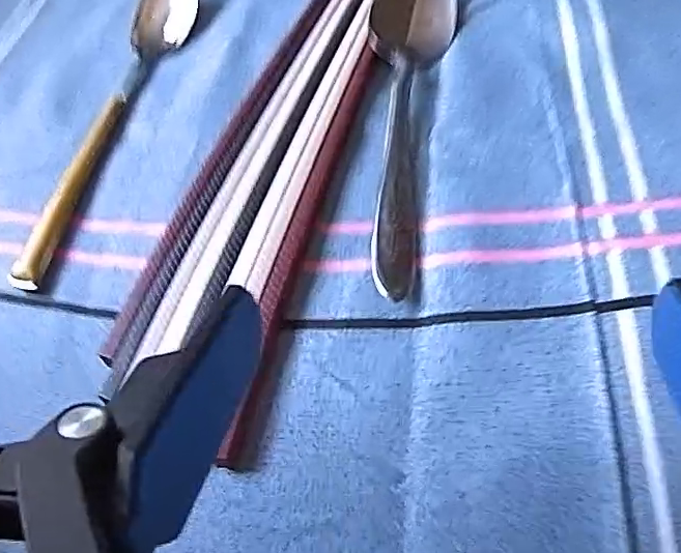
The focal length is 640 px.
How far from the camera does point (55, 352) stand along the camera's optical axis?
0.202m

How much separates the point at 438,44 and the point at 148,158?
127 mm

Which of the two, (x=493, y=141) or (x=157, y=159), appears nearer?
(x=493, y=141)

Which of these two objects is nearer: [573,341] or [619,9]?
[573,341]

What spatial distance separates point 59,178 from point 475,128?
169mm

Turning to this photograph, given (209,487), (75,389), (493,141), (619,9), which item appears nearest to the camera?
(209,487)

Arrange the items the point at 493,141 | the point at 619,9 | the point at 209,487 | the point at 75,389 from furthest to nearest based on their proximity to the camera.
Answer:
the point at 619,9 > the point at 493,141 > the point at 75,389 > the point at 209,487

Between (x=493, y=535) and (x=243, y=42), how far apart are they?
228 mm

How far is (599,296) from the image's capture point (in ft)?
0.575

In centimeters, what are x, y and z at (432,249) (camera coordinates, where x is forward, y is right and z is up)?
(19.8, 2.9, 0.8)

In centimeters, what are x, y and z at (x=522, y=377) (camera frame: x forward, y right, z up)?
(16.9, 4.8, -2.9)

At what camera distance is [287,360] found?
7.38 inches

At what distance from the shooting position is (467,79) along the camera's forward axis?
0.236m

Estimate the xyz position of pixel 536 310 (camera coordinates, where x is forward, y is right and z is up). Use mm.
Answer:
(179, 56, -11)

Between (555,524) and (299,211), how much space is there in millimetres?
125

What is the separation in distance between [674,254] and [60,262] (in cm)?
21.0

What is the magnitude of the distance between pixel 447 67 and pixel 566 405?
0.144 metres

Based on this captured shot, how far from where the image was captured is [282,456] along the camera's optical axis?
172 millimetres

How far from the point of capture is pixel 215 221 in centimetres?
21.6

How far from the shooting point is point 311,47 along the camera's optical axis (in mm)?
260

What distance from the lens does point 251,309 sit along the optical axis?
11.2cm

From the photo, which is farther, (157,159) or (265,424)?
(157,159)

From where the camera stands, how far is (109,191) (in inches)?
9.39
